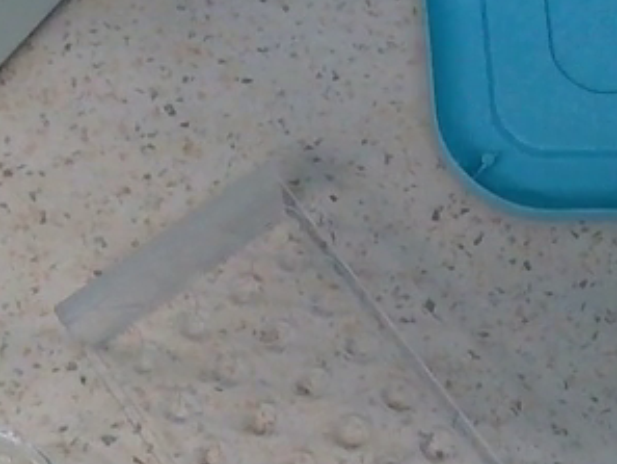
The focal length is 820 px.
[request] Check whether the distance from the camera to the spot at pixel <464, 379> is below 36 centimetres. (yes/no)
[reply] yes
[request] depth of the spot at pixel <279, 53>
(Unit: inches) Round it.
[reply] 12 inches
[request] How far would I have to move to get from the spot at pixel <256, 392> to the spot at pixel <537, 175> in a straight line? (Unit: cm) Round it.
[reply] 12 centimetres
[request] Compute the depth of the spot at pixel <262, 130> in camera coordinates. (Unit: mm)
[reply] 284 millimetres
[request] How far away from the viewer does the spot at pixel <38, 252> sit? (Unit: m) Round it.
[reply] 0.27 metres
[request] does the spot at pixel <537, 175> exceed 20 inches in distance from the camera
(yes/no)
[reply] no
